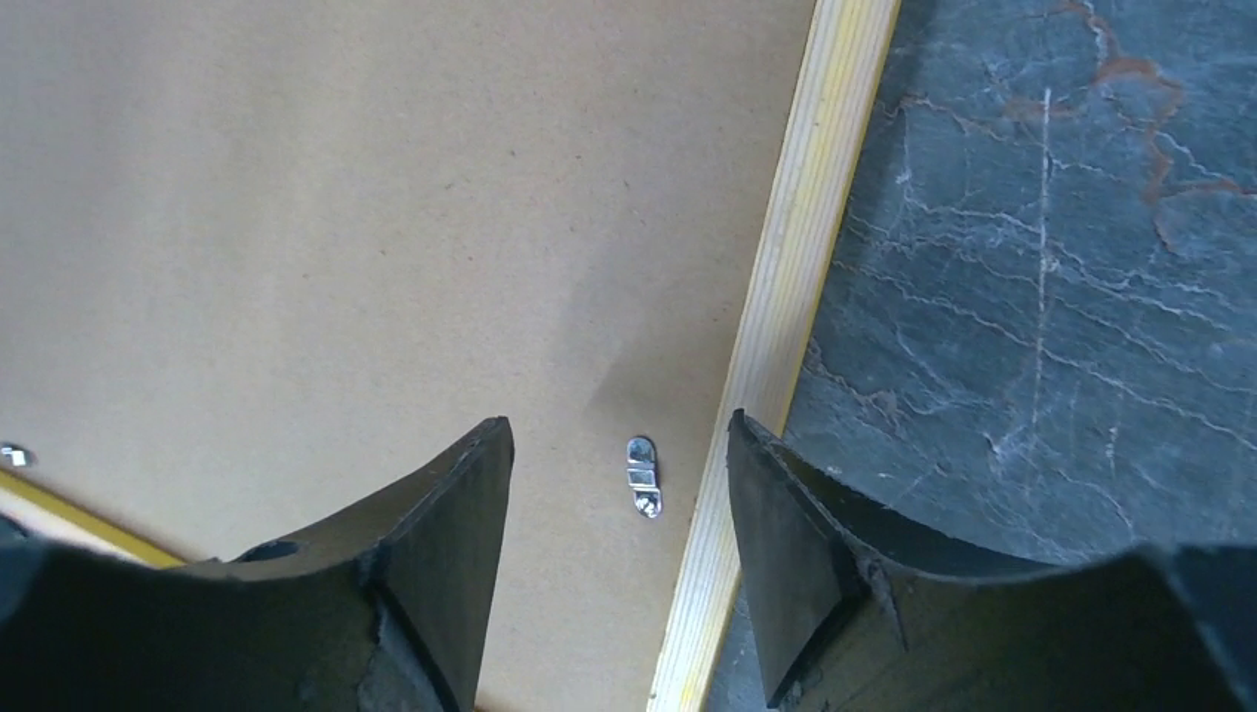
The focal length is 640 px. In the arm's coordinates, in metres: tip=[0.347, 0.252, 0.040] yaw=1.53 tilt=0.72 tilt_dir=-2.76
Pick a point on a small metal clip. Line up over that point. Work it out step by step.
Small metal clip: at (642, 475)
Going straight down, the gripper lands at: (654, 396)
Error right in the image ≈ -0.003 m
Error up in the image ≈ -0.023 m
Image right, in the arm's axes = (cos(yaw), sin(yaw)) = (cos(1.53), sin(1.53)) = (0.041, 0.999)
Image up, in the arm's axes = (-sin(yaw), cos(yaw)) = (-0.999, 0.041)
Move = error right × image right + error up × image up = -0.003 × (0.041, 0.999) + (-0.023) × (-0.999, 0.041) = (0.023, -0.004) m
Goal = tip + move = (0.347, 0.252) + (0.023, -0.004) = (0.370, 0.248) m
Length of the move = √(0.023² + (-0.004)²) = 0.023 m
Lined up before moving (within 0.02 m)? 0.023 ≥ 0.02, so no
